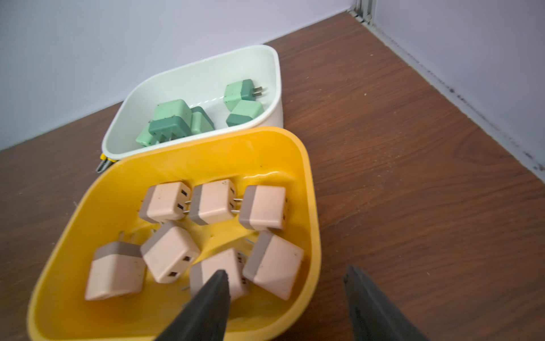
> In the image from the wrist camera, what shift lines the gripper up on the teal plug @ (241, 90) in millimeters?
66 to the left / 59 up
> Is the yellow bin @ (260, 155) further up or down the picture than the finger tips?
up
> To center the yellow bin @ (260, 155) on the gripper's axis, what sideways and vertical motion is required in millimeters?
25 to the left / 5 up
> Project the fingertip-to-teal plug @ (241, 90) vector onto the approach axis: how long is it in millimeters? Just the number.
267
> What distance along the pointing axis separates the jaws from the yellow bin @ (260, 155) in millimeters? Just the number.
142
